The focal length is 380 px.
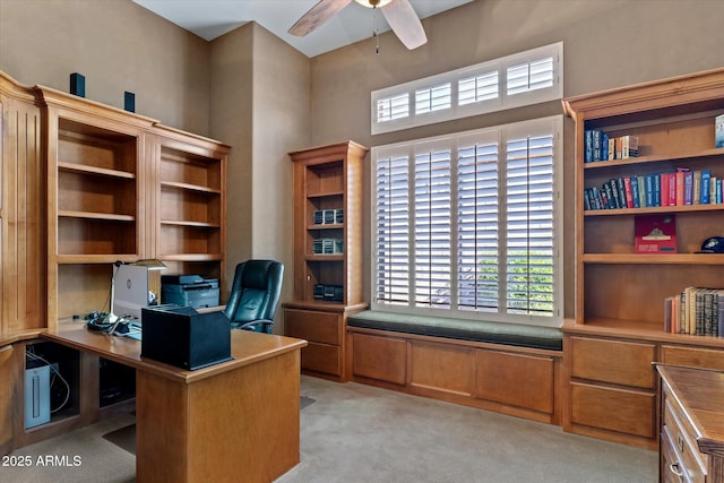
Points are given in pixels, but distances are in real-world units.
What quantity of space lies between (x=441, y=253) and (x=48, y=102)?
3433 mm

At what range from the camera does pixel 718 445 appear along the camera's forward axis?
1041 millimetres

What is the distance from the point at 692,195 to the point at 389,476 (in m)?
2.72

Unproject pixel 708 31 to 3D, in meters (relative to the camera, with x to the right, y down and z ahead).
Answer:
(2.55, -1.55, 2.80)

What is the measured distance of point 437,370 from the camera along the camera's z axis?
3430 millimetres

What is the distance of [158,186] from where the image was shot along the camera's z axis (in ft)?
11.8

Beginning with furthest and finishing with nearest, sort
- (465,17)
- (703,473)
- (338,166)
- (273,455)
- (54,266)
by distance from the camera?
(338,166) > (465,17) > (54,266) > (273,455) > (703,473)

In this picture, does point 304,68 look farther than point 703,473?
Yes

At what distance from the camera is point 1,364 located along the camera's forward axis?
2.53m

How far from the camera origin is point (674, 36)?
2906mm

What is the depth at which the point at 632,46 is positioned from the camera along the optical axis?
3.04 meters

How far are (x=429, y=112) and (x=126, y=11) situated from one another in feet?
10.2

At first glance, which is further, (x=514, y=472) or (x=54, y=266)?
(x=54, y=266)

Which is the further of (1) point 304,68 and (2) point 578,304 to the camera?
(1) point 304,68

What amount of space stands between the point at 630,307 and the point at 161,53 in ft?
16.4

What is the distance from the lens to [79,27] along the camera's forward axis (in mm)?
3332

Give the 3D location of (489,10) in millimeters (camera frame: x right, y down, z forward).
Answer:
(1222, -2216, 3660)

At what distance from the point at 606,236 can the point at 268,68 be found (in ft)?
12.3

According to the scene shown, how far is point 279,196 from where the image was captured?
442cm

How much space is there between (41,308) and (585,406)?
405 cm

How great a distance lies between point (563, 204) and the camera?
3248 mm

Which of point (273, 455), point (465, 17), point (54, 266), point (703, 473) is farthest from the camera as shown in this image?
point (465, 17)

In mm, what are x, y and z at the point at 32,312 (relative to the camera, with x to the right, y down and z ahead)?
(-2416, 522, 2793)
